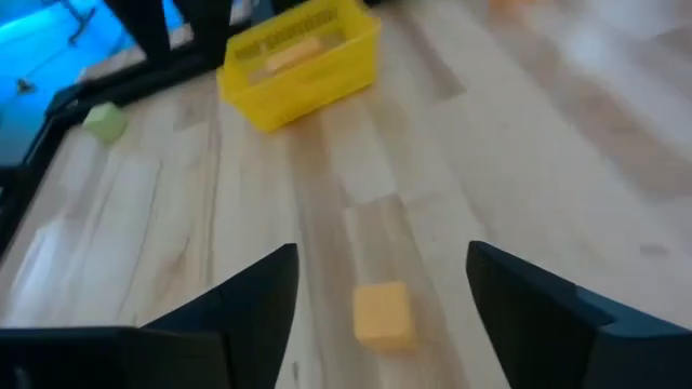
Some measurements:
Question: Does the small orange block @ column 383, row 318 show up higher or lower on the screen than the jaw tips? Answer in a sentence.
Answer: The small orange block @ column 383, row 318 is lower in the 2D image.

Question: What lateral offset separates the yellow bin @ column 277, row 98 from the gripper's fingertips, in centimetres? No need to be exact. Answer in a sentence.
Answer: The sideways correction needed to align the end effector with the yellow bin @ column 277, row 98 is 8 cm left.

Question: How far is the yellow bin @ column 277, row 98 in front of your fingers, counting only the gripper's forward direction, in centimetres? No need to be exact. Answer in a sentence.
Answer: Along the gripper's pointing direction, the yellow bin @ column 277, row 98 lies ahead of the fingertips by 24 cm.

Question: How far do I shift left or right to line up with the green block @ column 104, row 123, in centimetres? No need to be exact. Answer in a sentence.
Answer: Compared with the fingertips, the green block @ column 104, row 123 sits off to the side by 31 cm left.

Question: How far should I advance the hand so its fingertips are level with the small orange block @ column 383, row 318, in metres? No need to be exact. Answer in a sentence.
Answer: The small orange block @ column 383, row 318 lies ahead of the gripper tips, along the gripper axis, by 0.05 m.

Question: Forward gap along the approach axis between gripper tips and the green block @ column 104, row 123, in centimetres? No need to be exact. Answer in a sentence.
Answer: Only counting the approach direction, the green block @ column 104, row 123 is forward of the fingertip plane by 33 cm.

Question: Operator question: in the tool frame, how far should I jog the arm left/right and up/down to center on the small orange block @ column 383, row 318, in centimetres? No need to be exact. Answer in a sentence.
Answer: To center the small orange block @ column 383, row 318 on the tool axis, the gripper moves 1 cm right and 7 cm down.

